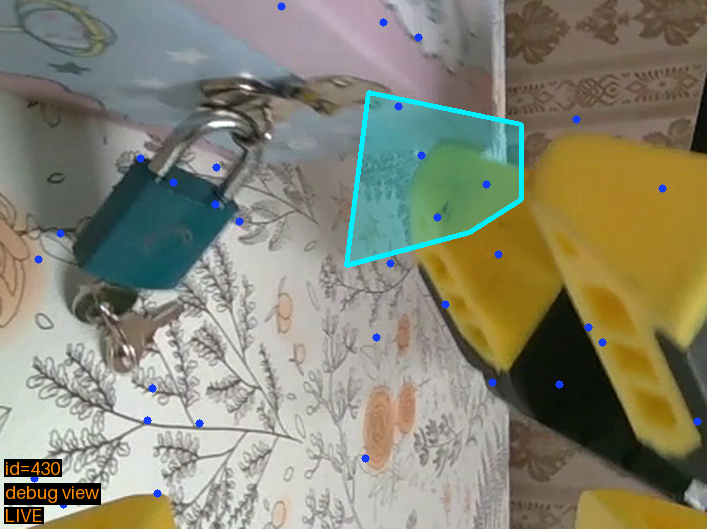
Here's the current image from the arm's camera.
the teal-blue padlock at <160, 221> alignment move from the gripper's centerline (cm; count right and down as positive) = -4.2, -2.4
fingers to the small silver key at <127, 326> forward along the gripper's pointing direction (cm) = 6.9
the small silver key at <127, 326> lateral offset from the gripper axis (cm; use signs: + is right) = -5.8
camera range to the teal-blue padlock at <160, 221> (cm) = 13.2
